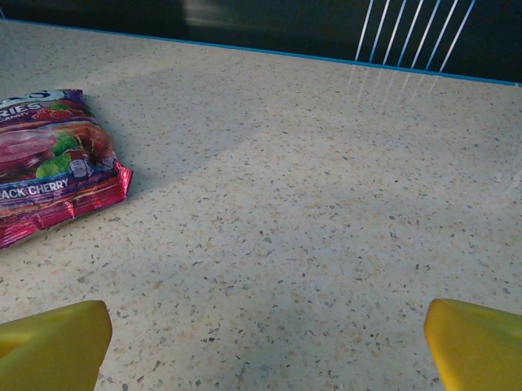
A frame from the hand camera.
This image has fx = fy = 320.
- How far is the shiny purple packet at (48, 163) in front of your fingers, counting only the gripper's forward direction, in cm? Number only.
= 10.9
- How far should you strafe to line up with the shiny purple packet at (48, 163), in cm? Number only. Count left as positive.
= +12.9
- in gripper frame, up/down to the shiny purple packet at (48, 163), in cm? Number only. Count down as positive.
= -0.8
